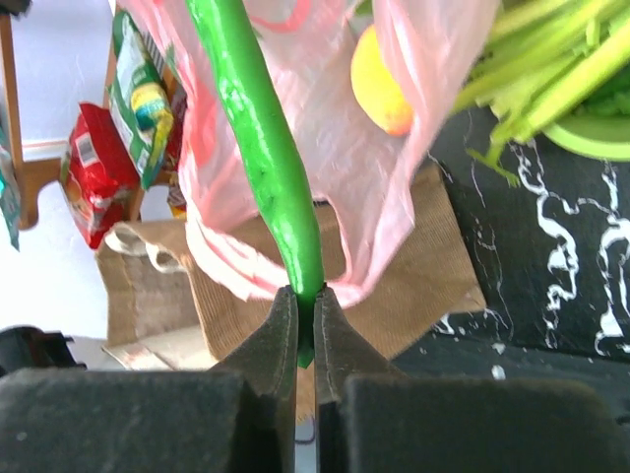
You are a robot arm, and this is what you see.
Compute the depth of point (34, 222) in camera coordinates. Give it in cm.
About 60.2 centimeters from the camera.
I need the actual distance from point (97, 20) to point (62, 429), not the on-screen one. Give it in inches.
roughly 39.5 inches
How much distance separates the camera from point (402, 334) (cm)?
Depth: 34.1 centimeters.
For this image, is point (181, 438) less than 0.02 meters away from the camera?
no
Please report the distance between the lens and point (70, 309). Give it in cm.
77.9 centimeters or so.
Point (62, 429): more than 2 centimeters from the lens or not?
yes
